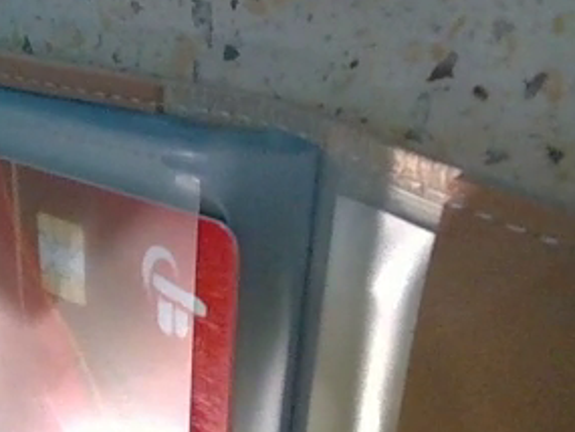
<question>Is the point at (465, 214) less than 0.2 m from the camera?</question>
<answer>yes</answer>
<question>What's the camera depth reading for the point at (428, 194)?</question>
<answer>~0.084 m</answer>
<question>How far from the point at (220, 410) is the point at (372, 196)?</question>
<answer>~0.030 m</answer>
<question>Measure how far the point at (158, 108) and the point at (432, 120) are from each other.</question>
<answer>~0.036 m</answer>
